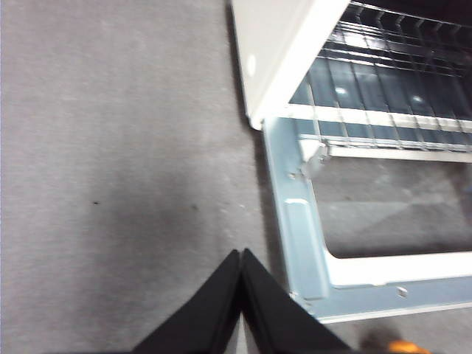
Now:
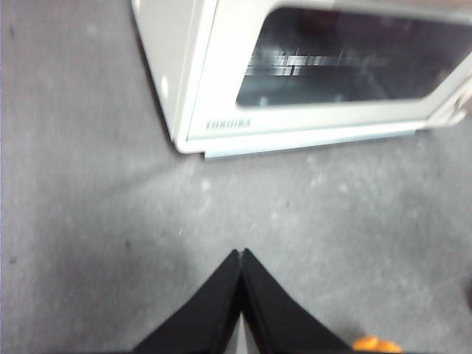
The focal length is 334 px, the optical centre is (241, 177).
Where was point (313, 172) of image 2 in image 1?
[380, 170]
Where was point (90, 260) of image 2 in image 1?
[161, 215]
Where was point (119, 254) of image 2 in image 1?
[186, 214]
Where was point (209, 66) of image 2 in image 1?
[305, 51]
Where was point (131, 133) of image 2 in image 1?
[209, 103]
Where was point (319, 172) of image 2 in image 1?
[387, 170]
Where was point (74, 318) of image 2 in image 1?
[142, 264]
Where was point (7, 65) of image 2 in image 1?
[107, 20]
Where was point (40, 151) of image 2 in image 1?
[128, 108]
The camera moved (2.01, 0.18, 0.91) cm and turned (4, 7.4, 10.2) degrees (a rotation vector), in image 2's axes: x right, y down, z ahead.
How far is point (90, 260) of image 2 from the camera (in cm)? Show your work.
In image 1: (161, 215)
Lens distortion: small
Corrected for the turn = (161, 215) rotated by (-4, -7.4, -10.2) degrees = (123, 259)
Parallax in x = 123 − 90 = 33 px
Pixels from centre = 123 − 241 = -118 px
Depth = (focal length × move right − pixels from centre × move ahead) / parallax = (334 × 2.01 − (-118) × 0.91) / 33 = (671.34 − (-107.38)) / 33 = 778.72 / 33 = 23.6 cm
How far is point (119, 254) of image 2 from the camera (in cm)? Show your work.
In image 1: (186, 214)
Lens distortion: small
Corrected for the turn = (186, 214) rotated by (-4, -7.4, -10.2) degrees = (150, 253)
Parallax in x = 150 − 119 = 31 px
Pixels from centre = 150 − 241 = -91 px
Depth = (focal length × move right − pixels from centre × move ahead) / parallax = (334 × 2.01 − (-91) × 0.91) / 31 = (671.34 − (-82.81)) / 31 = 754.15 / 31 = 24.3 cm
